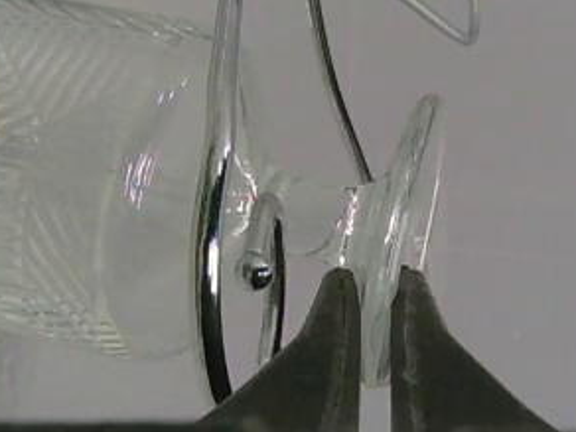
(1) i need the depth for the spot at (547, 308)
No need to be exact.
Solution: Seen from the camera, the spot at (547, 308) lies at a depth of 0.43 meters.
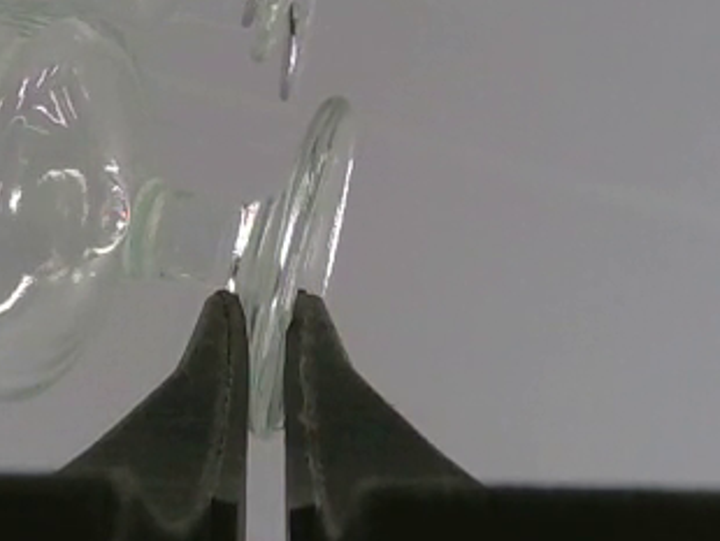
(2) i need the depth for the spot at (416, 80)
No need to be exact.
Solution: Seen from the camera, the spot at (416, 80) lies at a depth of 0.67 meters.
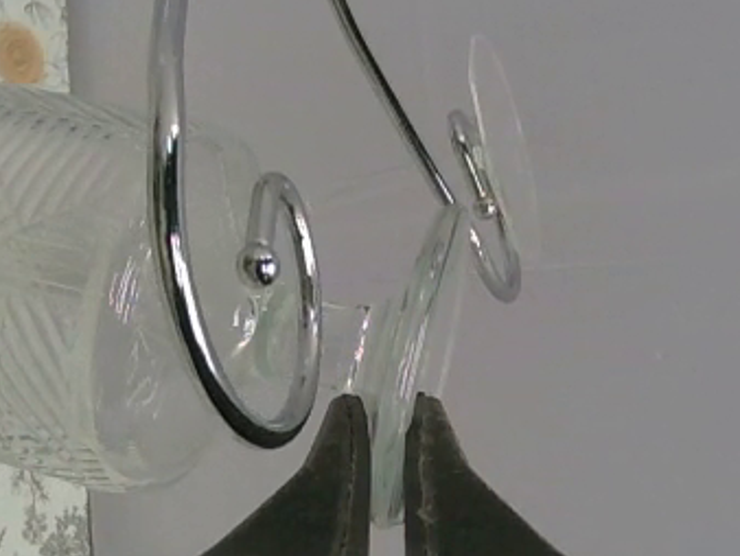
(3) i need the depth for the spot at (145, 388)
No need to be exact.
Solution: Seen from the camera, the spot at (145, 388) lies at a depth of 0.14 meters.
